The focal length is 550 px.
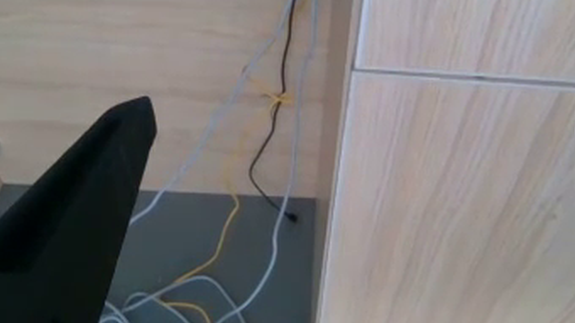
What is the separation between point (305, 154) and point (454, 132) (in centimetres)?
82.9

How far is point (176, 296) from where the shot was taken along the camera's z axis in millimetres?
1231

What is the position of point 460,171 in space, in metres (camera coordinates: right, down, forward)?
(0.145, 0.010, 0.467)

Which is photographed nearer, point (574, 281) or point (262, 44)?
point (574, 281)

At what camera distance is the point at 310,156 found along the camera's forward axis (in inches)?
49.60

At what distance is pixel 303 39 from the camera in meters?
1.021

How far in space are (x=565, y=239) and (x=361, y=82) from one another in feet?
0.936

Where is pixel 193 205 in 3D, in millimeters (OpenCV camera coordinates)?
(-214, 108, 1364)

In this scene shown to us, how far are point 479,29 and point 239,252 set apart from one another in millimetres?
1000

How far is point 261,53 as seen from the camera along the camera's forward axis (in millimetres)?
1055

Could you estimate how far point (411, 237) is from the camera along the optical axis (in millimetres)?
552

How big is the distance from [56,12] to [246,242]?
60.6cm

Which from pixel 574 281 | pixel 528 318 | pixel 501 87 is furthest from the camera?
pixel 528 318

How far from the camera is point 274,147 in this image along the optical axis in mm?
1244

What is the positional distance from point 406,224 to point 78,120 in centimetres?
90.8

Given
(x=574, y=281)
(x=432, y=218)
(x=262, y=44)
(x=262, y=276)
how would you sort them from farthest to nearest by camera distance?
1. (x=262, y=276)
2. (x=262, y=44)
3. (x=574, y=281)
4. (x=432, y=218)

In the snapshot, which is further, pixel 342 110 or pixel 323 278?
pixel 323 278

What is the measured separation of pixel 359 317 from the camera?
0.706m

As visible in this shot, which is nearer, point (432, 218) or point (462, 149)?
point (462, 149)

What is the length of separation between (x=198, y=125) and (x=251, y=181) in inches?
7.94

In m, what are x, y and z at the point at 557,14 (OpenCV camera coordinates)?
(0.167, -0.090, 0.341)

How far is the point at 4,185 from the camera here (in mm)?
1403

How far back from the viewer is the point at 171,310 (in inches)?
47.78
